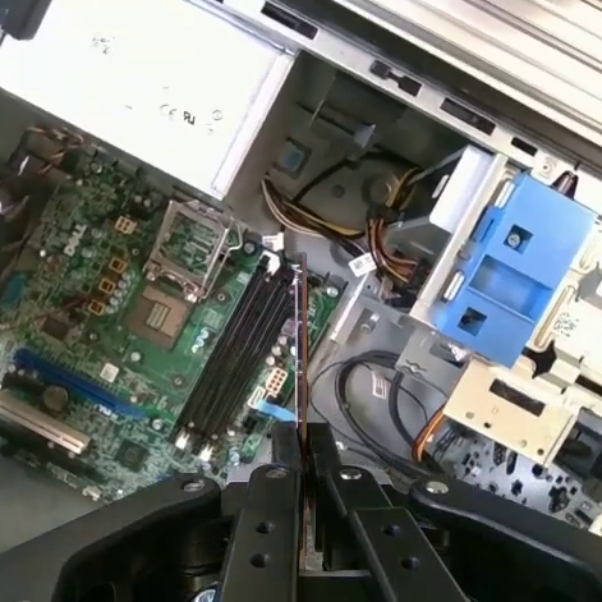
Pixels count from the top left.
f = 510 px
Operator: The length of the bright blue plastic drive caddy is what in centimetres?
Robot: 8 centimetres
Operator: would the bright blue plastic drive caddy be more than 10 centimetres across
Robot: No
